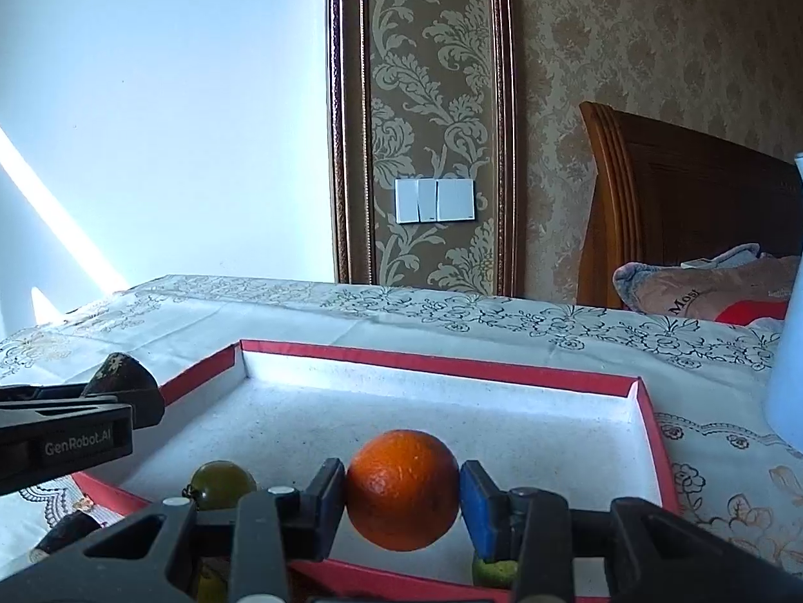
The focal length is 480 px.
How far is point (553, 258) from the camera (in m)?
1.150
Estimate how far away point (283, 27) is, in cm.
76.1
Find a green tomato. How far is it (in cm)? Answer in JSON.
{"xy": [220, 484], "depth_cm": 22.2}
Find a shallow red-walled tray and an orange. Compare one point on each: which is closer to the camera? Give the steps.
Shallow red-walled tray: pixel (274, 407), depth ≈ 34.5 cm
Orange: pixel (403, 478), depth ≈ 13.0 cm
Depths: 13.0 < 34.5
Closer: orange
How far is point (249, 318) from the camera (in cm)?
55.0
